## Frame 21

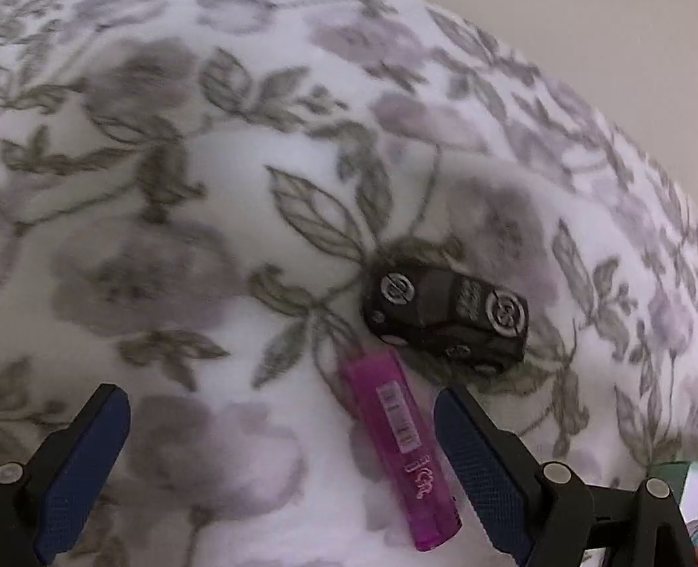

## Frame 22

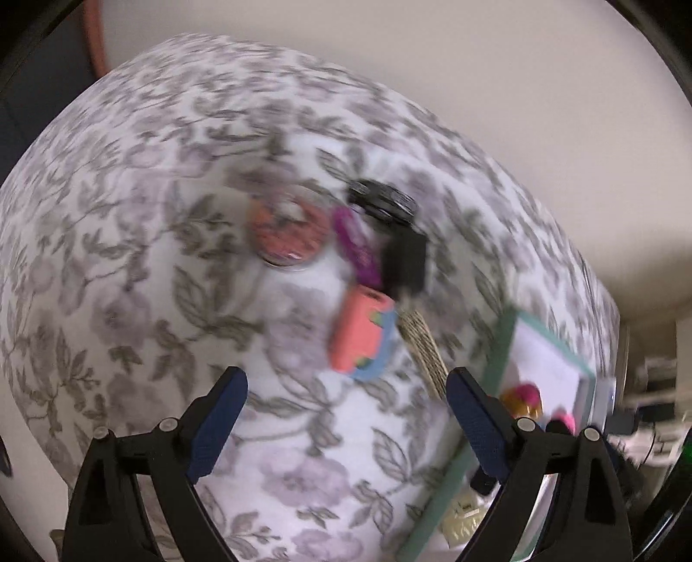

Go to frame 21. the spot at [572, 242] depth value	21 cm
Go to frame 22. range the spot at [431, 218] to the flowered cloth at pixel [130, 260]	31 cm
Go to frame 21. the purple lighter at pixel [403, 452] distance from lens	14 cm
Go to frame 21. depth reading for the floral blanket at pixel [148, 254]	15 cm
